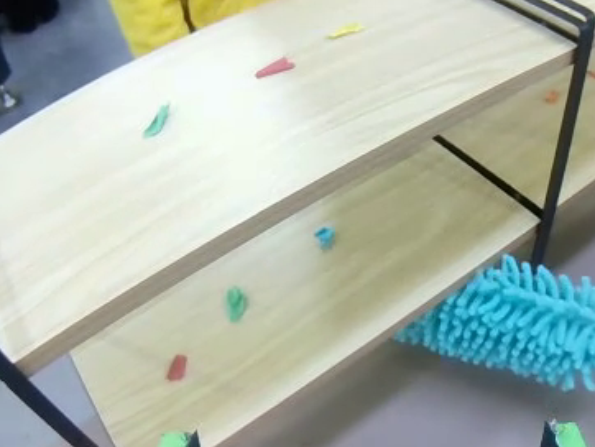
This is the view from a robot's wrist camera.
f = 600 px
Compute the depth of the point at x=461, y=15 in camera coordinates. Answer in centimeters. Around 40.5 centimeters.
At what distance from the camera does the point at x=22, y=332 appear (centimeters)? The camera is 26.7 centimeters from the point at x=22, y=332.
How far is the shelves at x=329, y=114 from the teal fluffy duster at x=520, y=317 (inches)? approx 9.8 inches
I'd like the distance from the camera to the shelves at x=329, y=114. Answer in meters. Roughly 0.343 meters.
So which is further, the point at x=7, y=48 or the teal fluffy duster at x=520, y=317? The point at x=7, y=48 is farther.
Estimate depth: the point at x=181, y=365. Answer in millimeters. I'd estimate 454 millimeters.
